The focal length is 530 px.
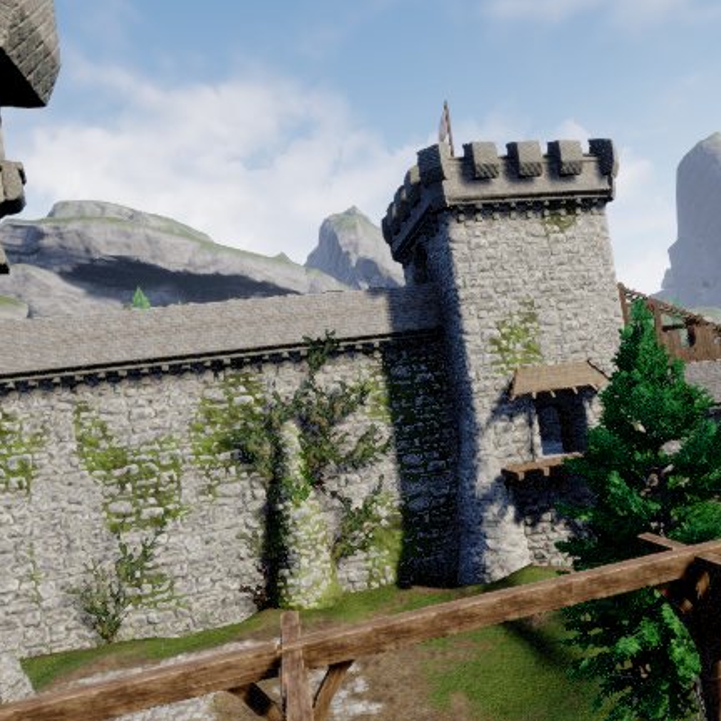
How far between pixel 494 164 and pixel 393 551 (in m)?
21.6

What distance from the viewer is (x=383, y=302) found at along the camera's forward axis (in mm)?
29896

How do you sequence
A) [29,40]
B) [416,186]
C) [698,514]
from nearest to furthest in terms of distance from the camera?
[29,40] < [698,514] < [416,186]

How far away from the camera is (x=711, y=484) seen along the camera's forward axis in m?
10.2

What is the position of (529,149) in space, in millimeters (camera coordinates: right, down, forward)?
(9170, -11354, 28312)

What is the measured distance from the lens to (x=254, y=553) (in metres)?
28.0

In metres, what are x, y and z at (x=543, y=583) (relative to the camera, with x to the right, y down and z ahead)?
(2.62, 3.17, 7.37)

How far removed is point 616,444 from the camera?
10.8 m

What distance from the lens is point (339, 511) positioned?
2891 centimetres

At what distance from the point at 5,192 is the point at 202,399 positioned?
71.4ft

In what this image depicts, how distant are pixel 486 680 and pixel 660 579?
47.3ft

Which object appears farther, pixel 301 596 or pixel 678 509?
pixel 301 596

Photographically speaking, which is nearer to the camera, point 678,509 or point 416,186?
point 678,509

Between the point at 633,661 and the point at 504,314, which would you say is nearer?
the point at 633,661

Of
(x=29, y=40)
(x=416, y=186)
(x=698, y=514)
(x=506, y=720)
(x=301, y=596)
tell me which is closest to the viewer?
(x=29, y=40)

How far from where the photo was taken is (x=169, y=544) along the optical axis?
90.4 ft

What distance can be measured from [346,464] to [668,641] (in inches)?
804

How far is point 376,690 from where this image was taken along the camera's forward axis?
63.2 ft

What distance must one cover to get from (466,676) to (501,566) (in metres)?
7.49

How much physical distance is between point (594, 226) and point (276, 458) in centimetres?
2193

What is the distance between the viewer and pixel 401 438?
2980 centimetres

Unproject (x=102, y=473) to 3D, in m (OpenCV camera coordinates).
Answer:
(-12.68, 5.60, 27.45)

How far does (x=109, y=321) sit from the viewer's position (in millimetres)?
27745
